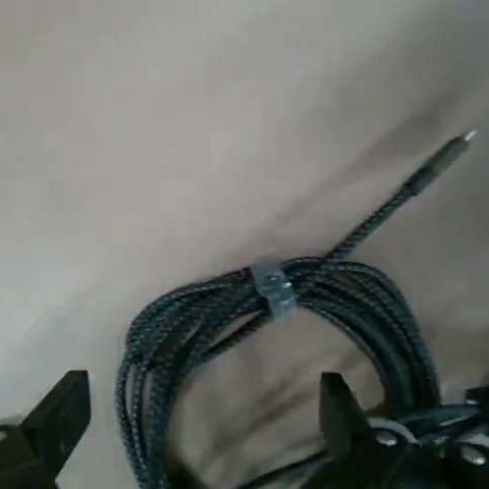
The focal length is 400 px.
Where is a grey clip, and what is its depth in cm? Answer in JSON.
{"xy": [272, 284], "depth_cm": 16.6}
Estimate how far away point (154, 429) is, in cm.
17.5
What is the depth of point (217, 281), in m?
0.174
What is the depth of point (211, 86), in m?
0.170
